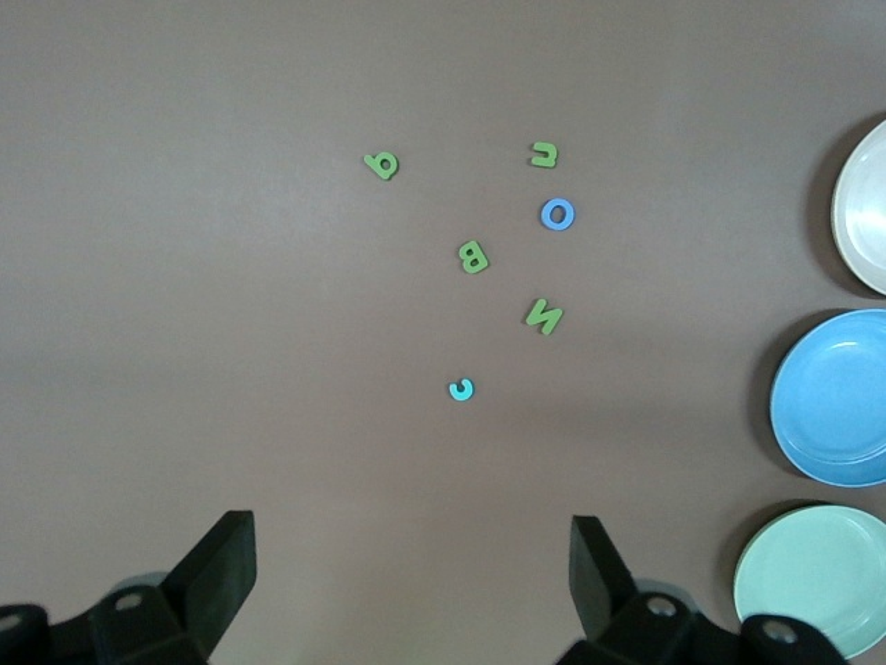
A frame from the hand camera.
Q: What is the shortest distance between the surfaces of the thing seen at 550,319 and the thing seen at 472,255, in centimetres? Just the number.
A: 6.6
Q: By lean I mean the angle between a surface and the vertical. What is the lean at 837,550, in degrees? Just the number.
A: 89
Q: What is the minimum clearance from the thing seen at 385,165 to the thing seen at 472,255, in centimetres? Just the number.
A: 10.4
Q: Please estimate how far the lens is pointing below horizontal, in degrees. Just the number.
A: 82
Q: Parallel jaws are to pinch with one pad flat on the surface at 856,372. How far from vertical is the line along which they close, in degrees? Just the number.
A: 0
